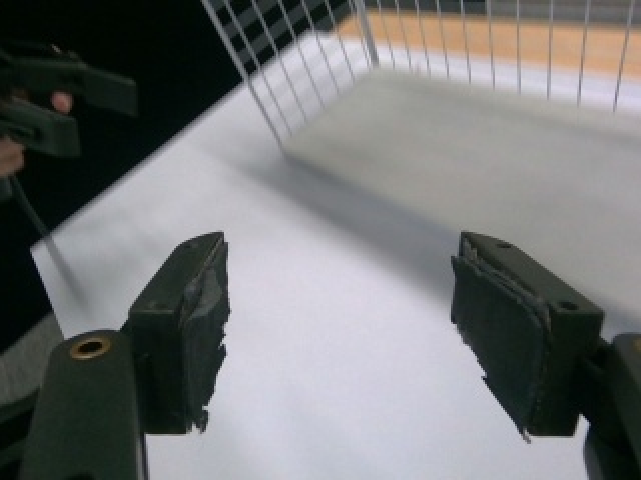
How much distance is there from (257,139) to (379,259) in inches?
9.80

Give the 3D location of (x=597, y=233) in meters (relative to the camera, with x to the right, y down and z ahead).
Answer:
(0.176, -0.004, 0.282)

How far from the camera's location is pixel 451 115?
1.314ft

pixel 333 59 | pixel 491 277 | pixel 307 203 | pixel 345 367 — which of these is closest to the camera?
pixel 491 277

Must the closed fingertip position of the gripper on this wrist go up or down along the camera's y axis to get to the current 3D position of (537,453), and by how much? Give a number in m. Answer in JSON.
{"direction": "down", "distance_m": 0.105}

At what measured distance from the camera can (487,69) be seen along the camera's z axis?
42.1 cm

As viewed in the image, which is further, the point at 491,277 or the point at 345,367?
the point at 345,367

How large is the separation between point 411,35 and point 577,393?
0.518 meters

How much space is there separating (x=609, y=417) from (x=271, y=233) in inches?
13.96

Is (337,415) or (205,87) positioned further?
(205,87)

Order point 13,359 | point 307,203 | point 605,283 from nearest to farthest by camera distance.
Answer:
point 605,283
point 307,203
point 13,359

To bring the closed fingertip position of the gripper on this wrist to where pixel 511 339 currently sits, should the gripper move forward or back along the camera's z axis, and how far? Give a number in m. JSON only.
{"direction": "back", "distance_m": 0.033}

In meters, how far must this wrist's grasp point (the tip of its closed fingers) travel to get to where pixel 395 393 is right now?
0.191

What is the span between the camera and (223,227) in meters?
0.436

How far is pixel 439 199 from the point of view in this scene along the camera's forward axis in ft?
1.134

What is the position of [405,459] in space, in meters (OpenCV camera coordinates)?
(0.048, 0.125, 0.250)

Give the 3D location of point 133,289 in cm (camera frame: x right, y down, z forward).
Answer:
(-18.6, 4.9, 42.5)

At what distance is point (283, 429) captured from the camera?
285mm

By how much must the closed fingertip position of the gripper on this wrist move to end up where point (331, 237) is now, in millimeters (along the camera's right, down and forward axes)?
(5, -9, 265)

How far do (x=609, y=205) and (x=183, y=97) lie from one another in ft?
3.496

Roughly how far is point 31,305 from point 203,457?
1309mm

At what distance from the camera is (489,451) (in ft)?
0.783

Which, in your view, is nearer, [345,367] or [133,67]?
[345,367]

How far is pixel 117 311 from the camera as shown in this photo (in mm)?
412

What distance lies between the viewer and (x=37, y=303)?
4.332 feet

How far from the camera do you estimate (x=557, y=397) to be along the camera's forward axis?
7.3cm

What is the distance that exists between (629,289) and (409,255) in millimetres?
138
